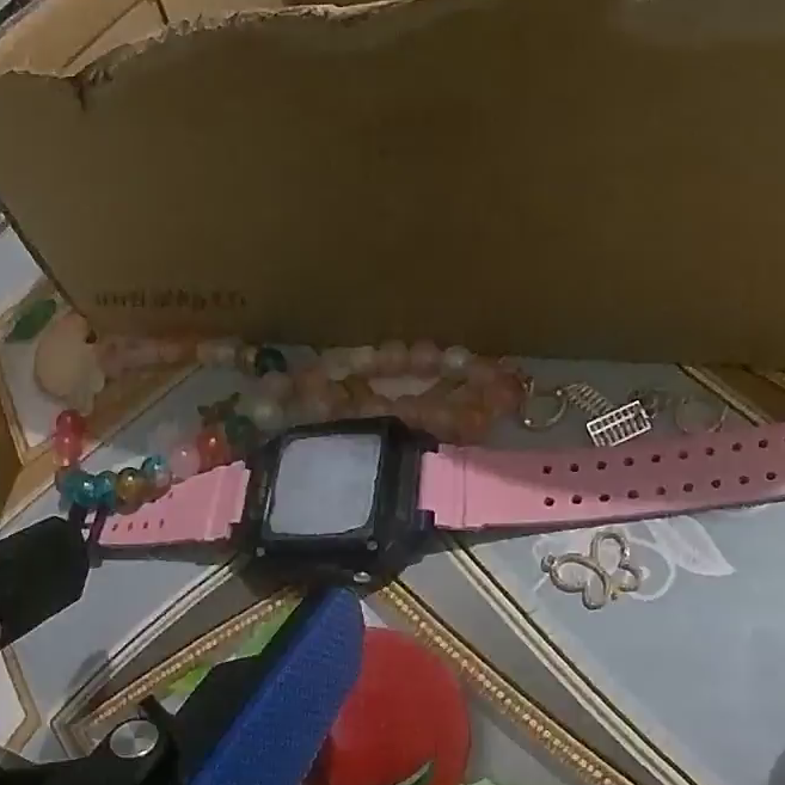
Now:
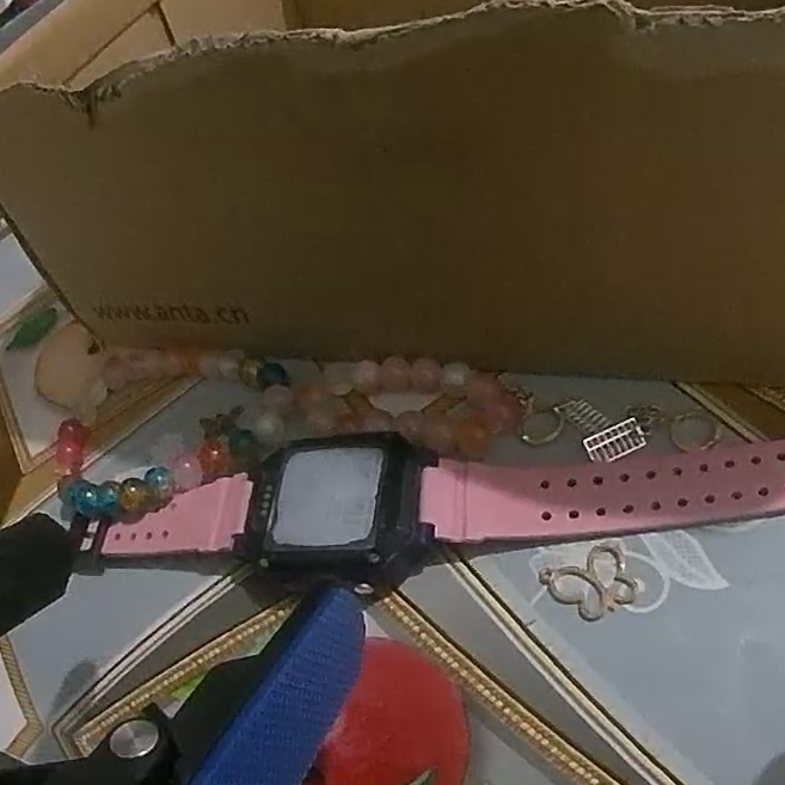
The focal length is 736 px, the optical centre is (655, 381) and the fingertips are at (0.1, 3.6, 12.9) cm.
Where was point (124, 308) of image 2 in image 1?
[121, 296]
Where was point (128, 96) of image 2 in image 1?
[119, 79]
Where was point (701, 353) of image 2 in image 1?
[707, 334]
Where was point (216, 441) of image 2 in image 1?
[213, 429]
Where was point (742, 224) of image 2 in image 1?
[752, 189]
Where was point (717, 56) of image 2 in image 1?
[719, 26]
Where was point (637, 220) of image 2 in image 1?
[644, 185]
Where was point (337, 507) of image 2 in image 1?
[335, 494]
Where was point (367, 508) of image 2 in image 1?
[365, 495]
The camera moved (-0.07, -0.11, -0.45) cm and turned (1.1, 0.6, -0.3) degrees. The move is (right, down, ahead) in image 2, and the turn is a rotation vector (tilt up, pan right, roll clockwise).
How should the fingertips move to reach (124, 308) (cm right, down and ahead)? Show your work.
Same point in image 1: (121, 296)
Lens distortion: too large to triangulate
Depth ≈ 20.4 cm
Right of the camera ≈ -18.2 cm
Down from the camera ≈ -2.5 cm
Offset = (right, down, depth) - fingertips = (-18.2, -2.5, 20.4) - (0.1, 3.6, 12.9) = (-18.3, -6.1, 7.5) cm
Is that point where the fingertips would close? no
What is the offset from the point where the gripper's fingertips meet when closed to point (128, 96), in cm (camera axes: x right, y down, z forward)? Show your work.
Same point in image 1: (119, 79)
Lens distortion: too large to triangulate
Depth ≈ 13.2 cm
Right of the camera ≈ -12.5 cm
Down from the camera ≈ -6.8 cm
Offset = (right, down, depth) - fingertips = (-12.5, -6.8, 13.2) - (0.1, 3.6, 12.9) = (-12.6, -10.4, 0.3) cm
Is that point where the fingertips would close? no
